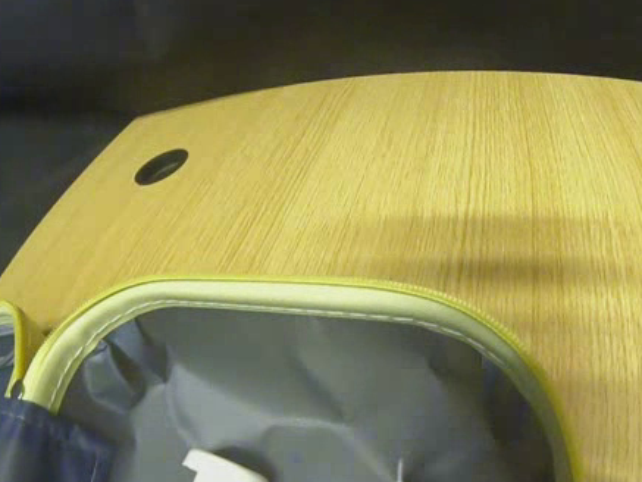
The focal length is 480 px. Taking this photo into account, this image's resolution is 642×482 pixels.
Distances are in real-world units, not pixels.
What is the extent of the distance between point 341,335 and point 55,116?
56.7cm

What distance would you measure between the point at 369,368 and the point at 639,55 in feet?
1.26

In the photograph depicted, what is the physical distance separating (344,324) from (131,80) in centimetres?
45.3

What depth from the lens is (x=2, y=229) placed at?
592mm

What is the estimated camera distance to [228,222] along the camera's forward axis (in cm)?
34.3

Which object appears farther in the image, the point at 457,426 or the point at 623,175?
the point at 623,175

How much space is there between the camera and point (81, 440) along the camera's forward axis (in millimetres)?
178

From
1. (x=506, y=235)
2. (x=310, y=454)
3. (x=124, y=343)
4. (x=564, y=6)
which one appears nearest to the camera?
(x=310, y=454)

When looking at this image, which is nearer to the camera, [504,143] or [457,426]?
[457,426]

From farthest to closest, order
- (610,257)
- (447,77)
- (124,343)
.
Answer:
(447,77) → (610,257) → (124,343)

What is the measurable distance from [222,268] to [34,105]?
441mm

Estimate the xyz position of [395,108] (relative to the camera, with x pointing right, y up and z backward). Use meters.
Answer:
(0.059, 0.130, -0.384)

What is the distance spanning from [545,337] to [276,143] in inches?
11.08

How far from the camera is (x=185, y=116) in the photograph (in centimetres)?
49.8

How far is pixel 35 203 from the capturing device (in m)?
0.59

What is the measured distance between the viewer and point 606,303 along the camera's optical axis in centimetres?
20.6

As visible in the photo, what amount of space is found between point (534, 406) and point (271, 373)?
0.11 meters

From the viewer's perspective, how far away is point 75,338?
0.19m

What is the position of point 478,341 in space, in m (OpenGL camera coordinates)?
(0.052, -0.036, -0.145)

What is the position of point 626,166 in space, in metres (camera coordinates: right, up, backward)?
(0.200, 0.069, -0.269)

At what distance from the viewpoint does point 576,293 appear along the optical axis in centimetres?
21.5

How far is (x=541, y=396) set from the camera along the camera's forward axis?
0.404 ft
